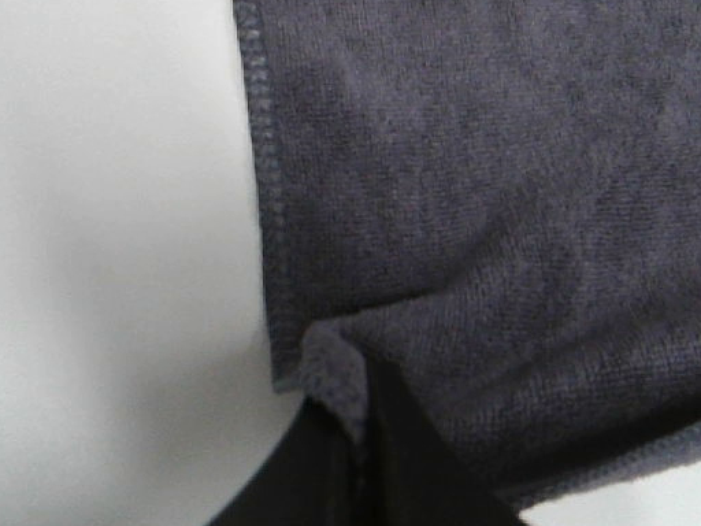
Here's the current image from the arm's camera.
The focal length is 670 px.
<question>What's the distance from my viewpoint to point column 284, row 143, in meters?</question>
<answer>0.153</answer>
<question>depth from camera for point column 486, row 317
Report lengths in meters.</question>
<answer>0.149</answer>
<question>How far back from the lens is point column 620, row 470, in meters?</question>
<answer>0.146</answer>
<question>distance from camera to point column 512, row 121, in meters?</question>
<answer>0.165</answer>
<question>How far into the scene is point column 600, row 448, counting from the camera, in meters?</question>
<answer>0.148</answer>
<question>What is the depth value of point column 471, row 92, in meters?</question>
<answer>0.165</answer>
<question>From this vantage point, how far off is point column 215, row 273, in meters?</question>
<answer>0.148</answer>
